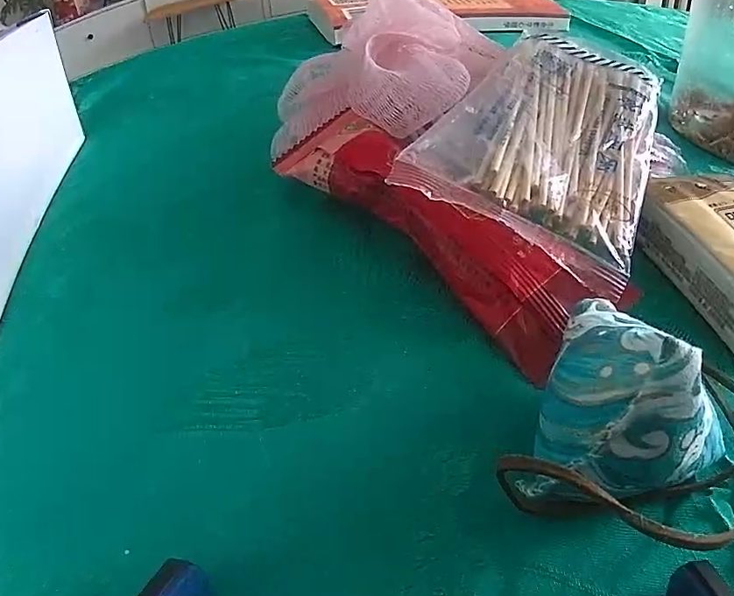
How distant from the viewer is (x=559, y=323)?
142 millimetres

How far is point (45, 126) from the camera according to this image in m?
0.268

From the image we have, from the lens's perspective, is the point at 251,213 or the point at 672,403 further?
the point at 251,213

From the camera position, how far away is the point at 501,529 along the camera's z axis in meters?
0.110

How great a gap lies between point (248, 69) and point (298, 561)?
14.44 inches

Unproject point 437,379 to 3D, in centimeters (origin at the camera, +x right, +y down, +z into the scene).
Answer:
(1.9, 2.2, 14.4)

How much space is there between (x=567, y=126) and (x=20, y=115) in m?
0.260

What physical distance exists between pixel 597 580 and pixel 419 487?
4.7 centimetres

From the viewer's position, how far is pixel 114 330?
176 millimetres

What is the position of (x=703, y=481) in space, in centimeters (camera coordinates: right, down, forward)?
(8.2, 4.2, 10.8)

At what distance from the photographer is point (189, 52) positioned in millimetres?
461

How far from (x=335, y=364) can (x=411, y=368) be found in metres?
0.021

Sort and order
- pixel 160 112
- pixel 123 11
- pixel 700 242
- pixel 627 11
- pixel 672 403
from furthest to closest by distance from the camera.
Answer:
1. pixel 123 11
2. pixel 627 11
3. pixel 160 112
4. pixel 700 242
5. pixel 672 403

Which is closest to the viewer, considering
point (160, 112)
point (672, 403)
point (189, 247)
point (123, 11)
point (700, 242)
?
point (672, 403)

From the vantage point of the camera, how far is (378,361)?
151mm

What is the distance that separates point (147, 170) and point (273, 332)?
160mm

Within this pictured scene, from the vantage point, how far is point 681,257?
0.156 m

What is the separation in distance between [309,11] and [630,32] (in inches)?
12.07

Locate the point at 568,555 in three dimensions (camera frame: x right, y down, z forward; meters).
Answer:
(0.044, 0.055, 0.103)

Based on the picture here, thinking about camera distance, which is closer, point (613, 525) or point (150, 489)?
point (613, 525)

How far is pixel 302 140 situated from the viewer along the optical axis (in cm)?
21.0

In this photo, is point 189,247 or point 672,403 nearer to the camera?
point 672,403

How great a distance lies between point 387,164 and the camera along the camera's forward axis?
17.8cm
